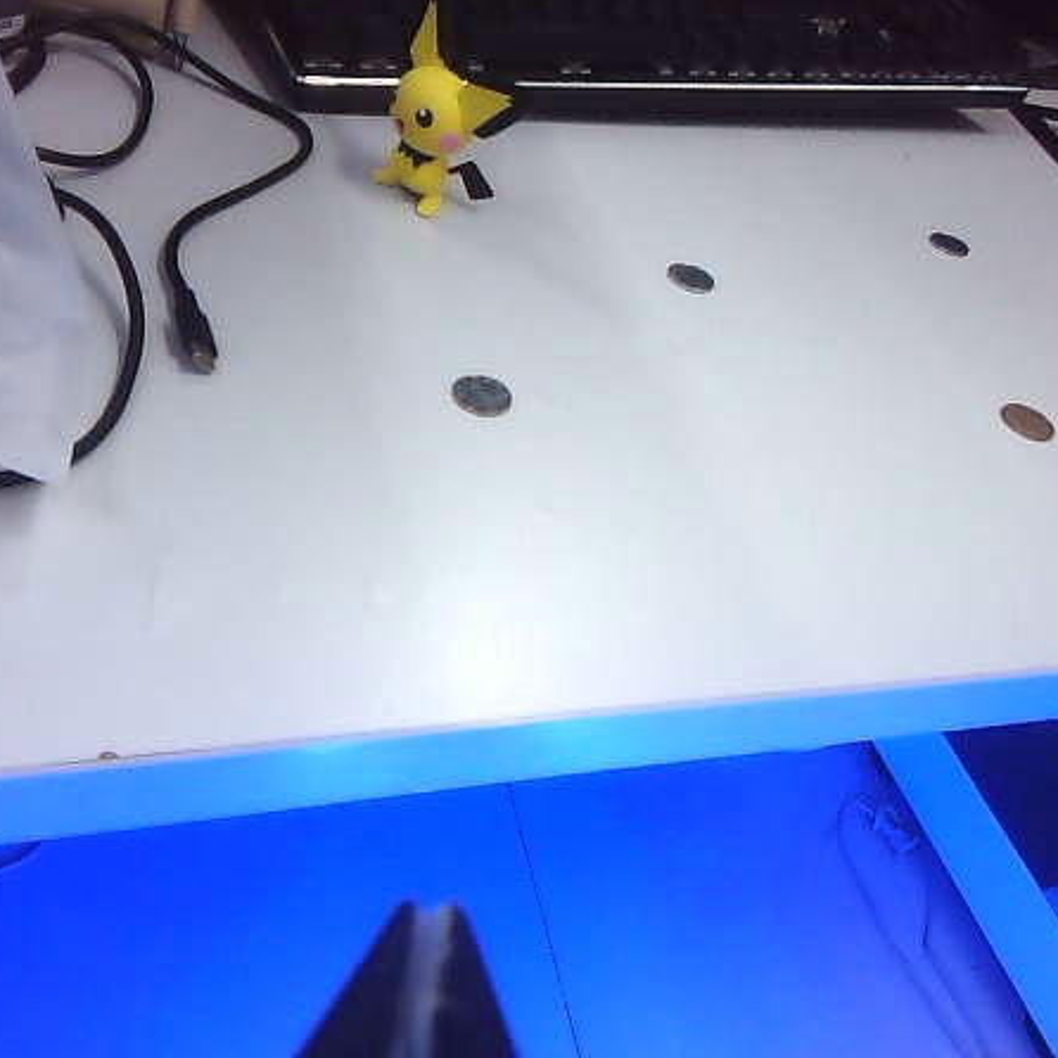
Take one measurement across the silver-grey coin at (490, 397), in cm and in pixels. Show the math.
Actual span ~ 2.0 cm
Edges: (451, 397), (513, 397)
Span in the image = 513 - 451 = 62 px
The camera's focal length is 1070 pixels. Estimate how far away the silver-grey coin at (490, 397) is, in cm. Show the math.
Distance from the camera = focal length * actual span / span in the image = 1070 * 2.0 / 62 = 34.5 cm
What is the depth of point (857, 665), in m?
0.290
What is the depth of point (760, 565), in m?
0.309
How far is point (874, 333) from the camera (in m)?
0.421
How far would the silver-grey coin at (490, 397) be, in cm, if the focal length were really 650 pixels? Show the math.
Distance from the camera = focal length * actual span / span in the image = 650 * 2.0 / 62 = 21.0 cm
